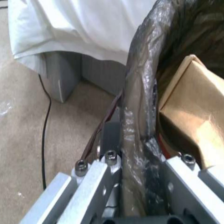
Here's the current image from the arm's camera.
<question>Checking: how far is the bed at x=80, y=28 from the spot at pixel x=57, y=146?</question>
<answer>Approximately 27.0 cm.</answer>
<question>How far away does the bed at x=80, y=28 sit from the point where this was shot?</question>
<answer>Approximately 34.5 cm.</answer>
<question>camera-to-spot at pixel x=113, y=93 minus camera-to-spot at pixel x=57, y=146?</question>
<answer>Approximately 15.3 cm.</answer>
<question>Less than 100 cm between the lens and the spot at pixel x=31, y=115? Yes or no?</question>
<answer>Yes.</answer>
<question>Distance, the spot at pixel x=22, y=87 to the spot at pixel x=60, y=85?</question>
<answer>Approximately 17.9 cm.</answer>
